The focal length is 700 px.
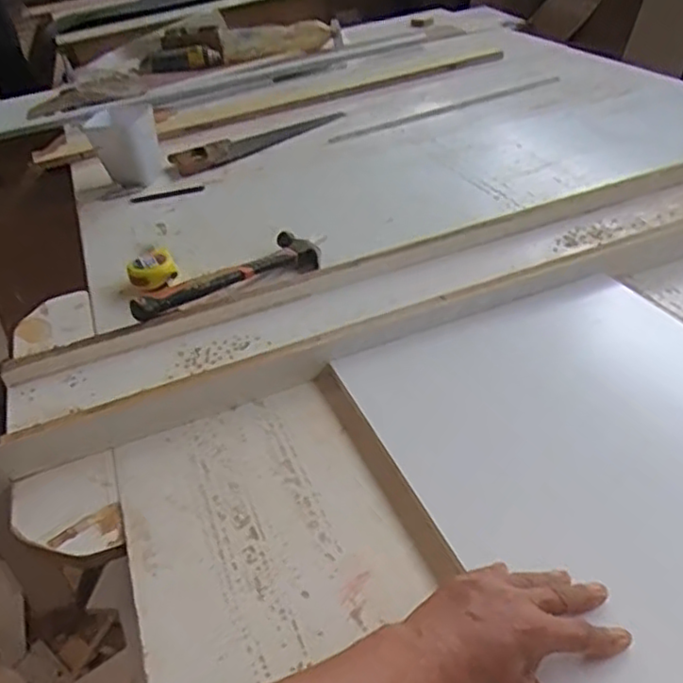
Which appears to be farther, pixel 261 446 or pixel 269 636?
pixel 261 446

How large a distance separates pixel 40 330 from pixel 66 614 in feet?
2.398

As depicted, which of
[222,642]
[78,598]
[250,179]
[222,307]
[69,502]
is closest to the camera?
[222,642]

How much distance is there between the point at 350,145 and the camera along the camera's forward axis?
1.306 m

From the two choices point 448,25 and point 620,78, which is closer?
point 620,78

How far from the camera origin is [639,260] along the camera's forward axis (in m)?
0.859

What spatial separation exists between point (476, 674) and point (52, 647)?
4.095ft

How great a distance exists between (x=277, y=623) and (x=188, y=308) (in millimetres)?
441

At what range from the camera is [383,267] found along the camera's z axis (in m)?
0.889

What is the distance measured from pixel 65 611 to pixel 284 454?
968 mm

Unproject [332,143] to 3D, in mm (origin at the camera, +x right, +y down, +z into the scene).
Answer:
(-17, -373, 1326)

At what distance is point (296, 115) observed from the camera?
4.997ft

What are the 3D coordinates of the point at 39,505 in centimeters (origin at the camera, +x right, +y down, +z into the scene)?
(-28.8, 15.6, 66.9)

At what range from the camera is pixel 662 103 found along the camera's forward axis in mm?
1357

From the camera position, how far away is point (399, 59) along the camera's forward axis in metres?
1.794

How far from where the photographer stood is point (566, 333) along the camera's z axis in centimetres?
77.2

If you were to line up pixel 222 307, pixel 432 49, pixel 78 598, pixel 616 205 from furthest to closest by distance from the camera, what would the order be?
pixel 432 49
pixel 78 598
pixel 616 205
pixel 222 307

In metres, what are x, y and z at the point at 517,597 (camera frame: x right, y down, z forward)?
(0.112, 0.164, 0.449)

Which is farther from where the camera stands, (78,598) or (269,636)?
(78,598)

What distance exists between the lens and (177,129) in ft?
4.919

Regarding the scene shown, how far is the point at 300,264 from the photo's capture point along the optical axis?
96.3 centimetres

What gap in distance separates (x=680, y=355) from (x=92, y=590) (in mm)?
1185

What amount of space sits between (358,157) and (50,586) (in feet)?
3.346
